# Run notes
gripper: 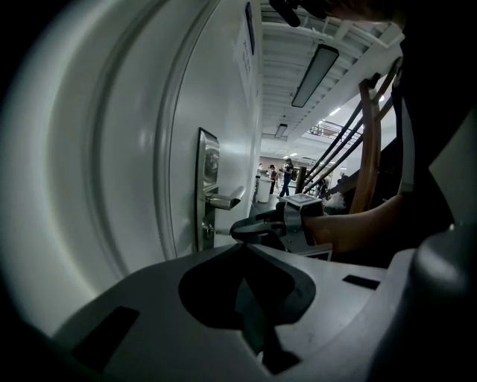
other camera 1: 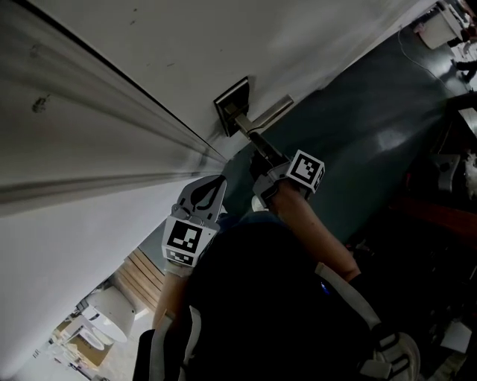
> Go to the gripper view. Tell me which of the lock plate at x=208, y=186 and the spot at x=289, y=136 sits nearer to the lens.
The lock plate at x=208, y=186.
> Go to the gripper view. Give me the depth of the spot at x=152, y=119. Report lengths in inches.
2.9 in.
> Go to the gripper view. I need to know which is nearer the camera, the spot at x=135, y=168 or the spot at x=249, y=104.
The spot at x=135, y=168.
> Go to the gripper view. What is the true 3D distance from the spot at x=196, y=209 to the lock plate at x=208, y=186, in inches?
1.9 in.
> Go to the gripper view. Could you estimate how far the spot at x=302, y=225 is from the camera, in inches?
6.5 in.
